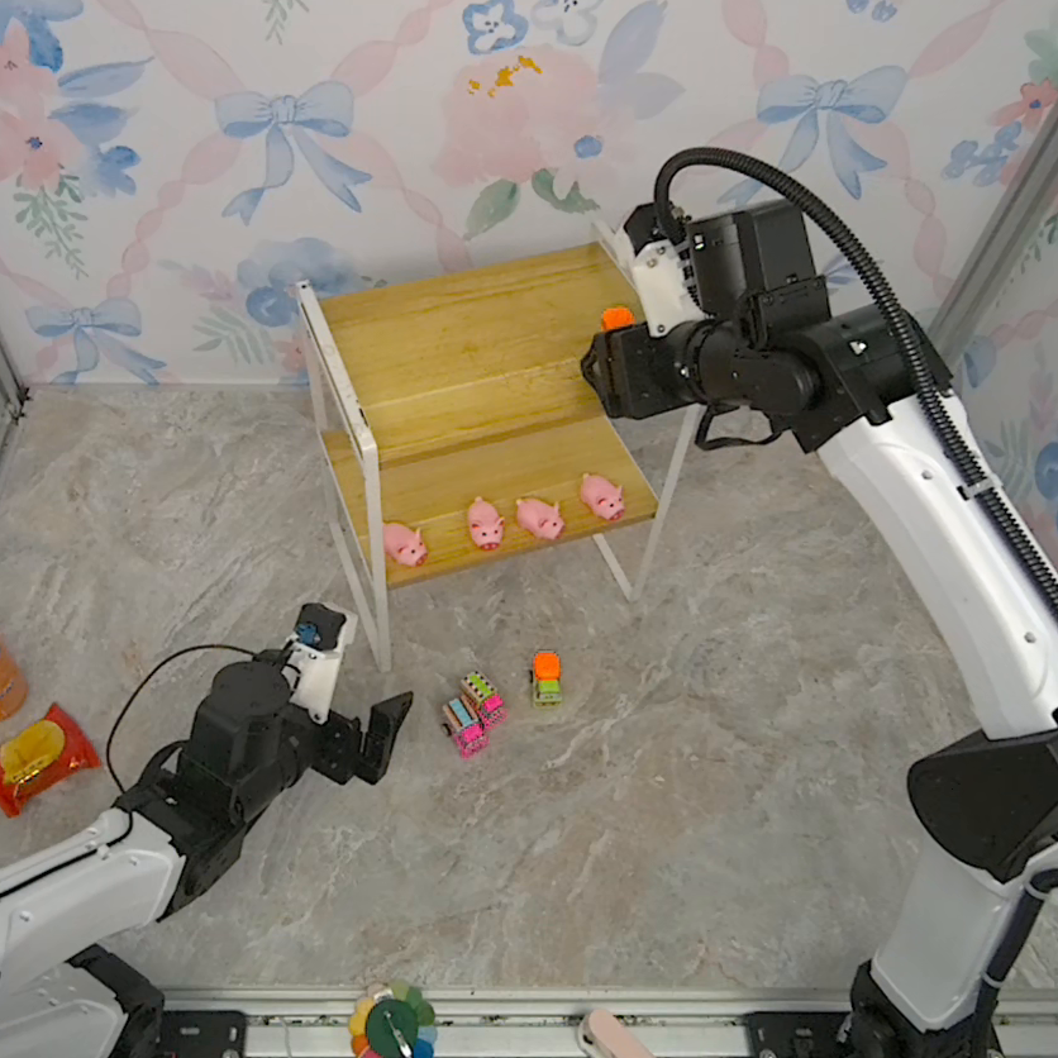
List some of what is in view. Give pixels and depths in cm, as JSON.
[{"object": "pink green toy car", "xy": [480, 694], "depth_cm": 92.7}, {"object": "pink eraser block", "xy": [601, 1035], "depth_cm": 74.1}, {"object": "red snack packet", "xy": [48, 748], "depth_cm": 90.2}, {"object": "colourful round disc", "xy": [392, 1037], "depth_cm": 76.0}]
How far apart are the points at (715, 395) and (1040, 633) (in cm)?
23.3
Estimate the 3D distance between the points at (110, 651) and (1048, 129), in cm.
110.2
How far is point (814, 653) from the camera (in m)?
0.99
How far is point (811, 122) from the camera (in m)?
0.98
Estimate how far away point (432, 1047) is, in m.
0.77
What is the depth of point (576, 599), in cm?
103.3
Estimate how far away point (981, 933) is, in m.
0.57
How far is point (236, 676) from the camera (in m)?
0.69
